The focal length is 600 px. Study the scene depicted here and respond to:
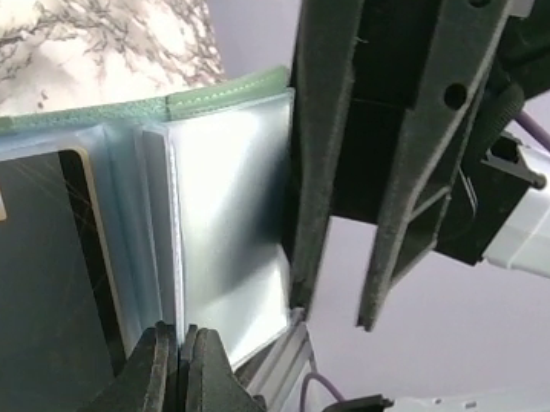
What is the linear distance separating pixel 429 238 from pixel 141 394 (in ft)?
0.540

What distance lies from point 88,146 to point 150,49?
0.412 m

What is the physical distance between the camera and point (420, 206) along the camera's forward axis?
211mm

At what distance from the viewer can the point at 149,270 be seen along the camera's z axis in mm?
161

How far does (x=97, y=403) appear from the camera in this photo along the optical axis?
0.089m

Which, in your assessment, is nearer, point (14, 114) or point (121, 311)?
point (121, 311)

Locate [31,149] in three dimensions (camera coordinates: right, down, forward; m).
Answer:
(-0.060, -0.014, 0.144)

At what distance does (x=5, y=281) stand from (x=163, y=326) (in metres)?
0.045

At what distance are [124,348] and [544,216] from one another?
24.9cm

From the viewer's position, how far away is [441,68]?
0.206 meters

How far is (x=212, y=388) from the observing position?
98 millimetres

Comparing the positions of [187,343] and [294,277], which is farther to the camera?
[294,277]

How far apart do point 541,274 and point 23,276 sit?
11.51 inches

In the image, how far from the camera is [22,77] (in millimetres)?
358

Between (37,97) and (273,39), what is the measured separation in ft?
1.362

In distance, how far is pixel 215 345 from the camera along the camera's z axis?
0.124 m

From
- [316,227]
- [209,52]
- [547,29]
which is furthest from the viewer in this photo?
[209,52]

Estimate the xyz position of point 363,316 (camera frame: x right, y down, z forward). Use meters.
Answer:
(0.028, 0.035, 0.193)

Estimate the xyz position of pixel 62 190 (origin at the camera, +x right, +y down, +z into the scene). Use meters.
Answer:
(-0.055, -0.004, 0.152)

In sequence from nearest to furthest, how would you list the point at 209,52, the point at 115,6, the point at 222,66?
the point at 115,6, the point at 209,52, the point at 222,66

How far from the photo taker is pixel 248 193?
0.192 metres

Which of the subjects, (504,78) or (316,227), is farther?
(504,78)

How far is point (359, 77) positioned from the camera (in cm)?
23.2
